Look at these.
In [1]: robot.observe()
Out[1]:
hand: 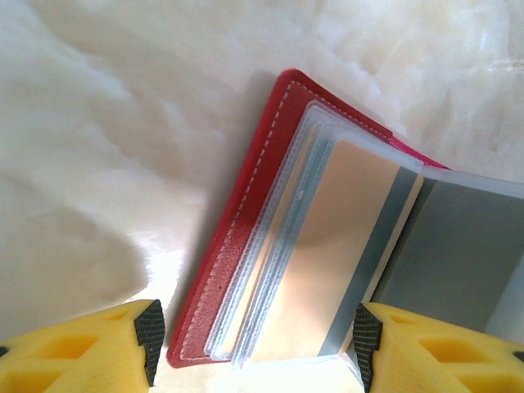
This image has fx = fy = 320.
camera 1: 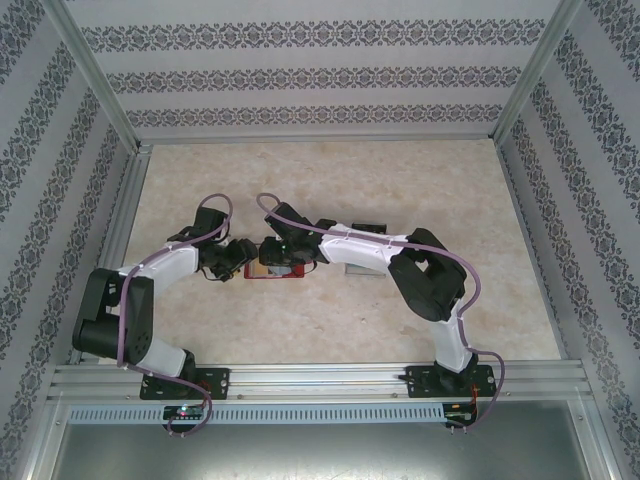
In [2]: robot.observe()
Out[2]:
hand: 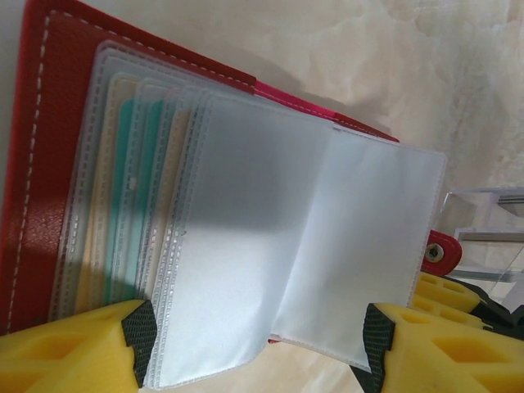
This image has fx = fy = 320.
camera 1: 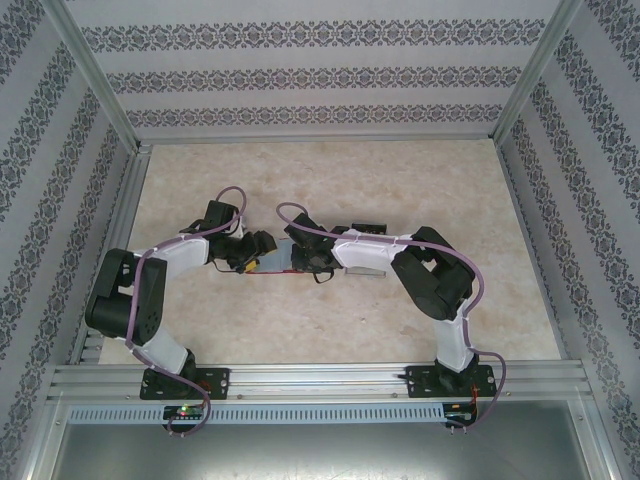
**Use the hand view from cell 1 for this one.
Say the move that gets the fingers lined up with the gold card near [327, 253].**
1 inch right, 0 inches up

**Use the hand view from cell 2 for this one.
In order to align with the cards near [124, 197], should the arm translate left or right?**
Left

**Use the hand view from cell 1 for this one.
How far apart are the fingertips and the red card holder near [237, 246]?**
1 inch

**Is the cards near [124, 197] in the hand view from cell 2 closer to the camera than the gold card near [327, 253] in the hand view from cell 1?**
Yes

